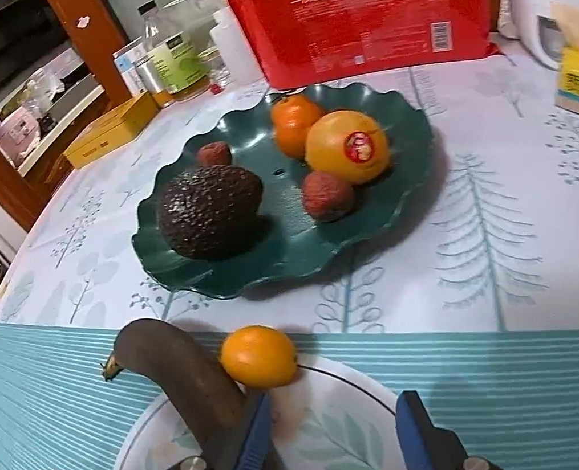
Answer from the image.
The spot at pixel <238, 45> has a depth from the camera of 45.2 cm.
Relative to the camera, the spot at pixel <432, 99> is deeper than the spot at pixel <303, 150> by 4.7 cm.
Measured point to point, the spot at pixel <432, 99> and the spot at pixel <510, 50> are 20.4 cm apart.
